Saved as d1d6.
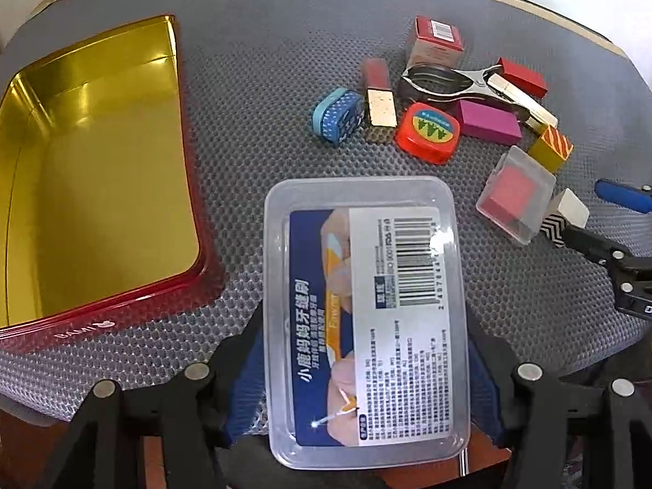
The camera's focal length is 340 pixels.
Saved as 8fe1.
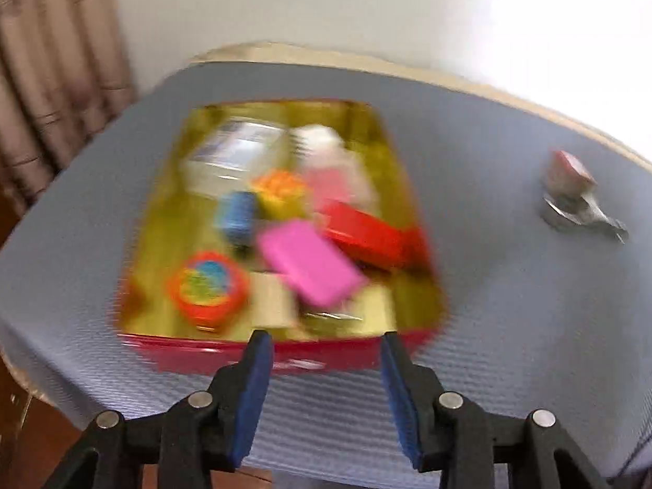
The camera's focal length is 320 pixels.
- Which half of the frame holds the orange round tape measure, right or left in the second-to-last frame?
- right
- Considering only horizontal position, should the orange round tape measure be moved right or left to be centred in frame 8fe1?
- right
